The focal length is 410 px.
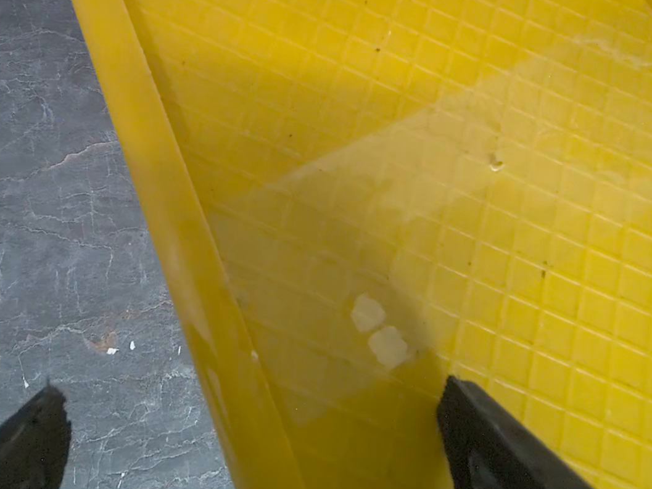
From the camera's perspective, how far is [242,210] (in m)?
0.10

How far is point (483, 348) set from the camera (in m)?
0.11

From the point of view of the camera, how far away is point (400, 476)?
104mm

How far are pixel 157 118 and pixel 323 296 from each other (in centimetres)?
5.9

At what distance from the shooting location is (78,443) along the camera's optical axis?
27.3 centimetres

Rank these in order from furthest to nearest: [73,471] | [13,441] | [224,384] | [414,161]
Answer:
[73,471] > [414,161] > [224,384] > [13,441]

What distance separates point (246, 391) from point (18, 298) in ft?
0.88

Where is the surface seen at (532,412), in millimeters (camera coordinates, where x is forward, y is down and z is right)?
(114, 36, 47)

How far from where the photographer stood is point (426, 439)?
107 mm

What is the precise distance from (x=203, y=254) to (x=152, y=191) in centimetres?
2.0

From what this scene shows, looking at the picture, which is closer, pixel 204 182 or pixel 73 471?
pixel 204 182

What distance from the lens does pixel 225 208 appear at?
3.98 inches

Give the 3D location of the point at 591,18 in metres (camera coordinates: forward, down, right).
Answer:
(0.138, -0.068, 0.082)

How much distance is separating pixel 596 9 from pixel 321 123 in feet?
0.32

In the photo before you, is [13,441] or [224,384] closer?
[13,441]

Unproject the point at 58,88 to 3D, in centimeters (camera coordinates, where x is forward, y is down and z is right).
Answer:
(29.4, -11.8, -21.7)

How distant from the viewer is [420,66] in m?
0.12

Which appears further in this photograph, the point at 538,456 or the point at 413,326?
the point at 413,326

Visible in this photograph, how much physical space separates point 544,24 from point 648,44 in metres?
0.03

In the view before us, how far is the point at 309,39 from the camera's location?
113 millimetres

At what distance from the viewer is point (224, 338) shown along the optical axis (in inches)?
3.75

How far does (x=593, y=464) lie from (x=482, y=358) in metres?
0.03

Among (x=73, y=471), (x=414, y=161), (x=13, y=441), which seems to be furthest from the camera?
(x=73, y=471)
